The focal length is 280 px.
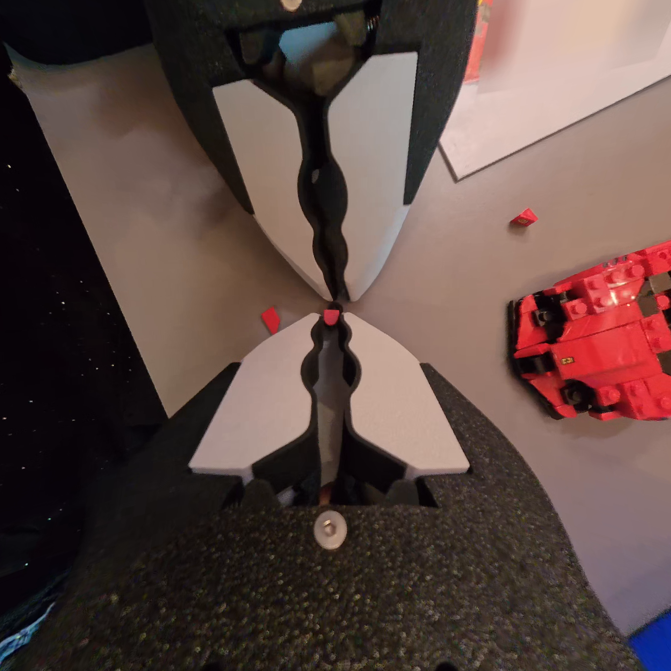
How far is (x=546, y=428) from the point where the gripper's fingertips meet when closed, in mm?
126

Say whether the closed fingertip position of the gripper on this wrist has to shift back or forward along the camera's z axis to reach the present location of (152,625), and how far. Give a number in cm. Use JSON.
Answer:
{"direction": "back", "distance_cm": 10.5}

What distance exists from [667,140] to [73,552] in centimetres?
59.2

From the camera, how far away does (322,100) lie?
109 millimetres

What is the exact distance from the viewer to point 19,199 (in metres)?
0.171

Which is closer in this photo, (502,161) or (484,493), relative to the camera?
(484,493)

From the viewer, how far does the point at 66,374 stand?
0.189 meters

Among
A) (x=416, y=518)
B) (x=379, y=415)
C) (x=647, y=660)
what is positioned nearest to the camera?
(x=416, y=518)

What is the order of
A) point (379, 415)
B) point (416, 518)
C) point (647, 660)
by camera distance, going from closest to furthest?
point (416, 518) → point (379, 415) → point (647, 660)

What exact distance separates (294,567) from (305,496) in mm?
123

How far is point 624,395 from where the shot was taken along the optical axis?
0.402 ft

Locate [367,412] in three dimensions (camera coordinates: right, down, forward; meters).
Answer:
(0.009, 0.021, 0.077)

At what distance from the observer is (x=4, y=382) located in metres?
0.164

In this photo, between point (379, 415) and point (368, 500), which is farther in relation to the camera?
point (368, 500)

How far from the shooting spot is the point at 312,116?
0.102 metres

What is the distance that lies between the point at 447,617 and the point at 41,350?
0.246 m

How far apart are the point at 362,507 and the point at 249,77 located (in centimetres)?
12.2

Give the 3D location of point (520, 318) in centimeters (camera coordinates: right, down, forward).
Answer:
(9.3, -0.8, 14.1)

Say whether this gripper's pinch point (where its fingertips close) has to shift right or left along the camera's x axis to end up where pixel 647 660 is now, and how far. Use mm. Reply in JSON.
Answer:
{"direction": "right", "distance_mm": 147}

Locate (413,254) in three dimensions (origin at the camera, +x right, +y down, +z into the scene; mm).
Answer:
(42, -44, 152)

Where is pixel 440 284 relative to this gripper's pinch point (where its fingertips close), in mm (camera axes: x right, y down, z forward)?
(58, -19, 7)

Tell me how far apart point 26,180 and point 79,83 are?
67 millimetres

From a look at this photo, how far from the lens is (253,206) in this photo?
0.372 ft

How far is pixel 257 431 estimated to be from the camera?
0.072m

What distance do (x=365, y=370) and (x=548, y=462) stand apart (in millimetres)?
128

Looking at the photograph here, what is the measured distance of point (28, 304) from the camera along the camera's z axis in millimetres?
173

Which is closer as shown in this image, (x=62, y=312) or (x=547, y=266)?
(x=547, y=266)
